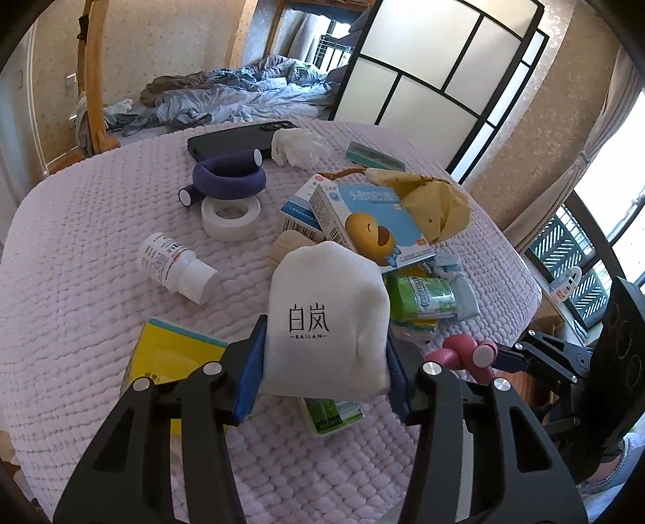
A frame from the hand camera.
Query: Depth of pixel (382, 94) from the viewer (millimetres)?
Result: 1011 mm
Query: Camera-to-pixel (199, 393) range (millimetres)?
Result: 62 mm
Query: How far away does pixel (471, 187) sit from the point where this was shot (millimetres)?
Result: 1498 mm
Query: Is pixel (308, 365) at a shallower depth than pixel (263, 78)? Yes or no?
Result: Yes
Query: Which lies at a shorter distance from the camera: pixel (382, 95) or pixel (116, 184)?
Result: Pixel (116, 184)
